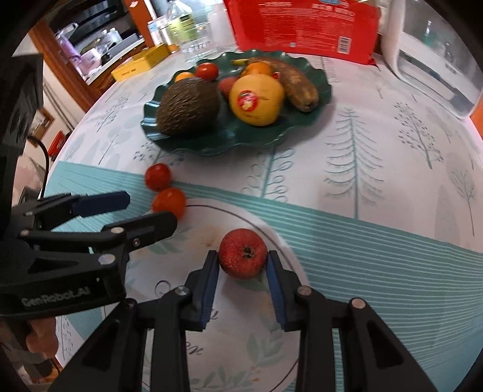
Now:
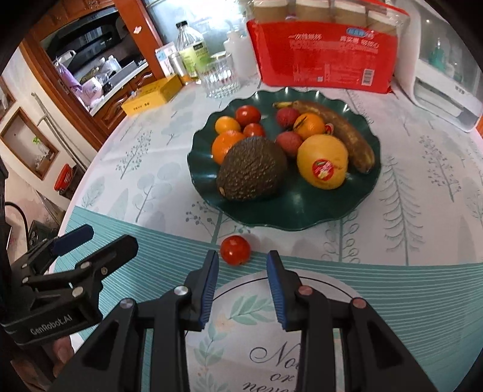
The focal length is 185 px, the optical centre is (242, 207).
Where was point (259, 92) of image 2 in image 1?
[226, 53]
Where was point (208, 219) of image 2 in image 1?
[150, 155]
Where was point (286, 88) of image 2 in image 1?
[253, 50]
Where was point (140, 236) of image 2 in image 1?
[98, 175]
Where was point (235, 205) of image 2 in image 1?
[167, 138]
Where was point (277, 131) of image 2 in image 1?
hidden
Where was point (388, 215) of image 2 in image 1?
[335, 159]
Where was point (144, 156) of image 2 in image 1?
[119, 112]
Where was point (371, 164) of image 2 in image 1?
[310, 100]
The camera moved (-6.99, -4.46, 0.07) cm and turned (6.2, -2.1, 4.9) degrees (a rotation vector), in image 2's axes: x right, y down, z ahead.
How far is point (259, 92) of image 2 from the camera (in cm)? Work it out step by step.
Match in image 1: (226, 53)
Lens distortion: too large to triangulate
Depth by eye ≈ 26.6 cm
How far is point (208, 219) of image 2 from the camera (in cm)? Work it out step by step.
Match in image 1: (150, 155)
Lens distortion: too large to triangulate
Depth by eye ≈ 20.6 cm
